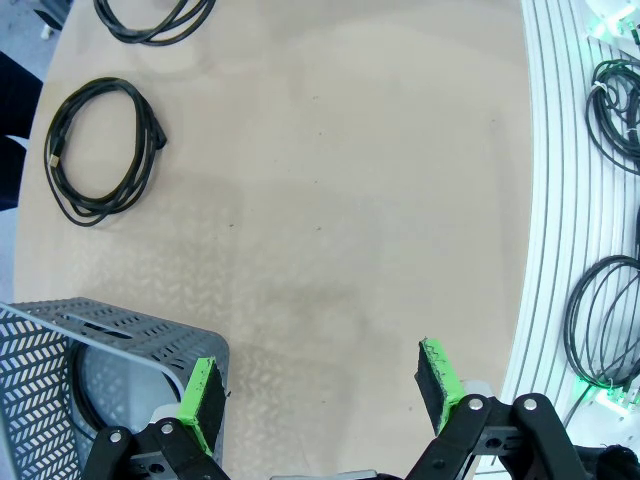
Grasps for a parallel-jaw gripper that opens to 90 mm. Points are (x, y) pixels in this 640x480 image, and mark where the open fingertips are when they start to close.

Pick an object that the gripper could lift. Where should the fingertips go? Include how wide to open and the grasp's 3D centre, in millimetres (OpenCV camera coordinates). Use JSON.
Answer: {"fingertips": [[74, 218], [85, 184]], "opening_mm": 41, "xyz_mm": [-265, -47, 339]}

